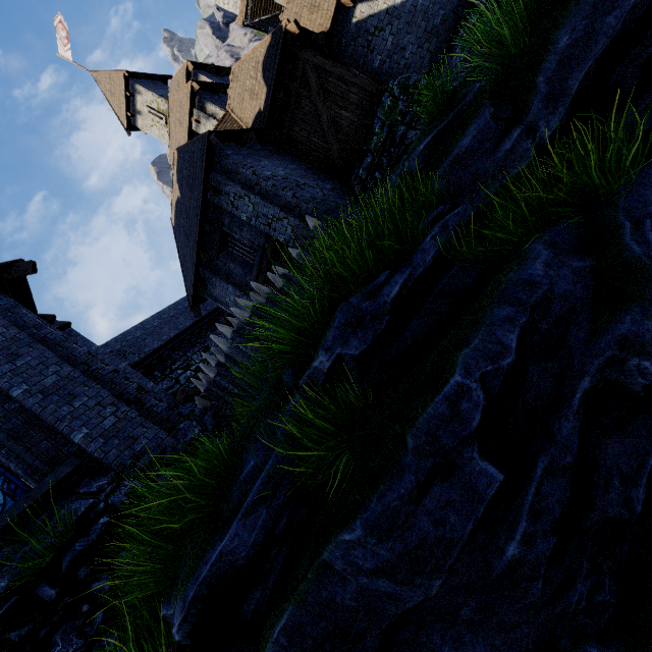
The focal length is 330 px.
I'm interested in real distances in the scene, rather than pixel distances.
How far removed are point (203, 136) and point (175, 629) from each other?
1117 centimetres

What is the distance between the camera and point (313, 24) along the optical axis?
12703 mm

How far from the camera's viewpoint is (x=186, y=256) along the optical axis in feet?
44.0

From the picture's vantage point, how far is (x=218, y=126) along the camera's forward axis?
14008 millimetres

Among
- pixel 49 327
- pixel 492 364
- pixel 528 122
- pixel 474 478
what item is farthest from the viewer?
pixel 49 327

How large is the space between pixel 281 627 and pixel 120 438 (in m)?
5.11

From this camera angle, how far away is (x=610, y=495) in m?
2.56

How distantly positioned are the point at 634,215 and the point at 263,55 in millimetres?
12680

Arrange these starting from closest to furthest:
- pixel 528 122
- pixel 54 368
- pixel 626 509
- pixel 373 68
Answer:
pixel 626 509 < pixel 528 122 < pixel 54 368 < pixel 373 68

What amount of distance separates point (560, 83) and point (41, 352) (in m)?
9.61

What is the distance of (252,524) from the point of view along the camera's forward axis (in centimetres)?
285

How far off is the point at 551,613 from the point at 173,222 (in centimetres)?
1618

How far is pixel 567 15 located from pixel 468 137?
1.40 metres

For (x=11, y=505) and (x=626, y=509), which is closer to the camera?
(x=626, y=509)

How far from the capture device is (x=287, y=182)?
10305 millimetres

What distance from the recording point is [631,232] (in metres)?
2.94

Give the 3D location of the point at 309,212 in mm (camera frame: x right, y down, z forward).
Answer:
(-516, -3484, 10000)

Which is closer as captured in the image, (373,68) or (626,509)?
(626,509)

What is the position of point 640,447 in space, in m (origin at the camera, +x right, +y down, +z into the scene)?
(2.66, 1.03, 2.76)

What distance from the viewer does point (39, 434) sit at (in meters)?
5.86

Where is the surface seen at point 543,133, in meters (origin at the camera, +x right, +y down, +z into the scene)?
(2.57, -2.27, 3.85)

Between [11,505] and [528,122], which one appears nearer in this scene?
[528,122]

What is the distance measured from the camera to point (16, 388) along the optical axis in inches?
239
